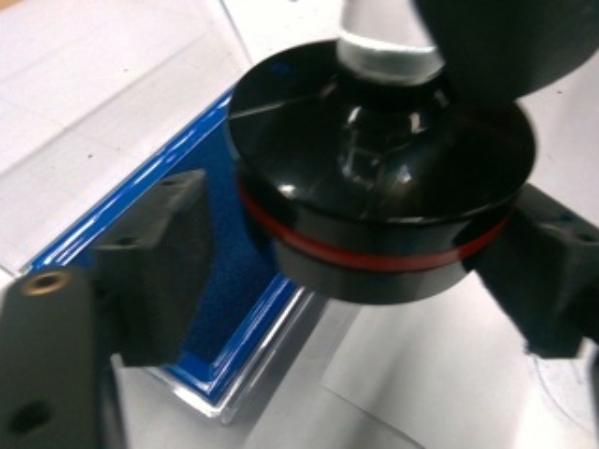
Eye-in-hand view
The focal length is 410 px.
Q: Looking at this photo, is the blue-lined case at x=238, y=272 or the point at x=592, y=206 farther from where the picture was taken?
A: The point at x=592, y=206 is farther.
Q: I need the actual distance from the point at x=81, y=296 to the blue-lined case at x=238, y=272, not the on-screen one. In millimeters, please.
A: Straight line: 87 mm.
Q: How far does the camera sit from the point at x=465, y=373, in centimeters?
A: It's roughly 12.3 cm from the lens.
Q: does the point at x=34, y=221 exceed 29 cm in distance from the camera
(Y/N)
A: N
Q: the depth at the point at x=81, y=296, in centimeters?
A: That's 4.9 cm.
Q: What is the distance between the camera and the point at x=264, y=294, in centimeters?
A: 12.9 cm, roughly.
